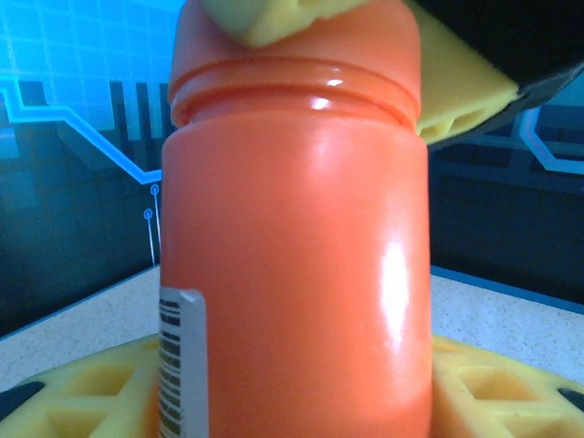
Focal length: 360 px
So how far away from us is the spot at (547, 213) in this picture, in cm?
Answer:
Roughly 56.1 cm from the viewpoint.
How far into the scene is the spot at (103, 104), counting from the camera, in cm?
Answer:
Maybe 49.8 cm.
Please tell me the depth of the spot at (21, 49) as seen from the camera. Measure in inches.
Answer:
It's about 15.9 in away.
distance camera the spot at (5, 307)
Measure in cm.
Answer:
Somewhere near 44.2 cm.
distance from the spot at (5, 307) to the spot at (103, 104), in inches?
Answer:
About 11.6 in.
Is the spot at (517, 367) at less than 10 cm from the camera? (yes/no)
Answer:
Yes
